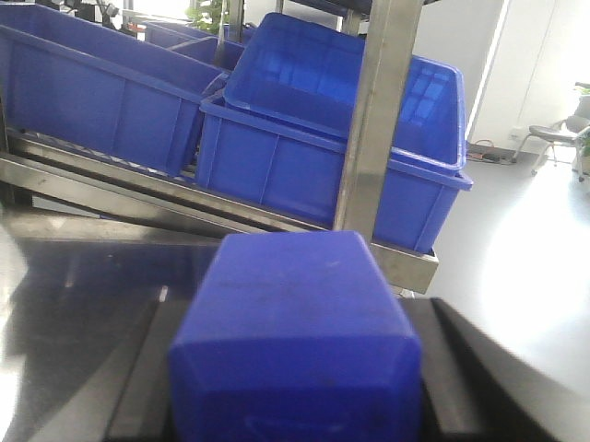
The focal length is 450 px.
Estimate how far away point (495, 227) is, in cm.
269.5
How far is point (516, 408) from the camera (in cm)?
6.7
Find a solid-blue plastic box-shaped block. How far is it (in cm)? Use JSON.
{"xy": [296, 347], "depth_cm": 7.2}
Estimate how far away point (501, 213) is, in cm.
292.4
